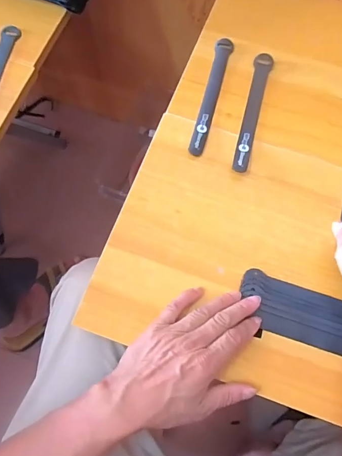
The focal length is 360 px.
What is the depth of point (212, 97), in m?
0.492
